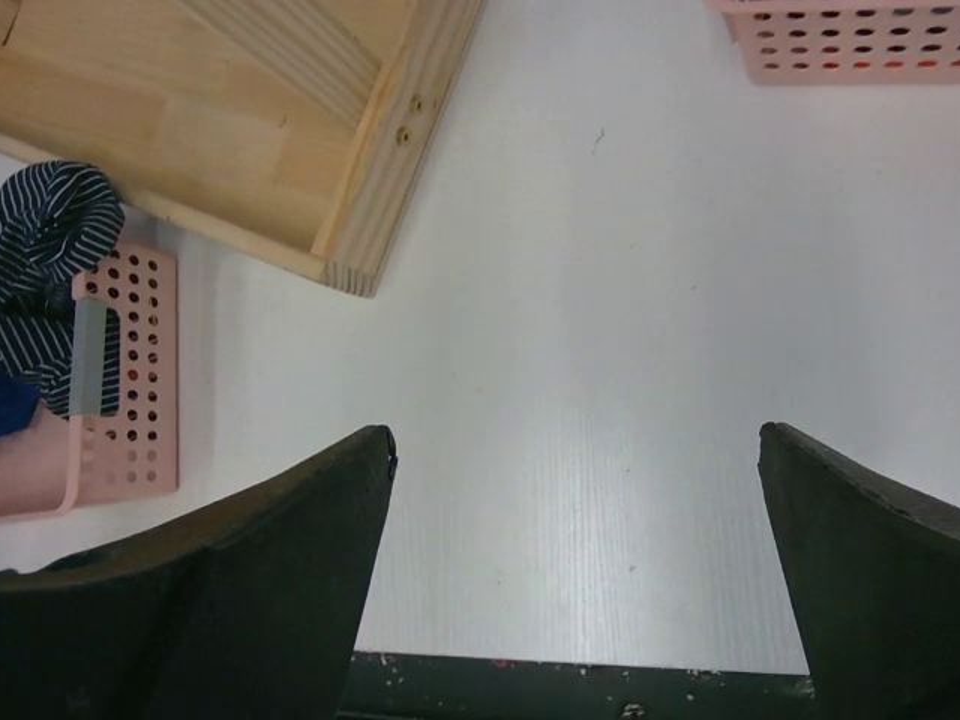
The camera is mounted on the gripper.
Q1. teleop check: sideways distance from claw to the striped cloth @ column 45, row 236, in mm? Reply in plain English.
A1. The left/right displacement of the striped cloth @ column 45, row 236 relative to the tool tip is 343 mm to the left.

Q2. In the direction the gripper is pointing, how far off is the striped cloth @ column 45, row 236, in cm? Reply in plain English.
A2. The forward distance from the fingertips along the gripper's pointing direction to the striped cloth @ column 45, row 236 is 24.4 cm.

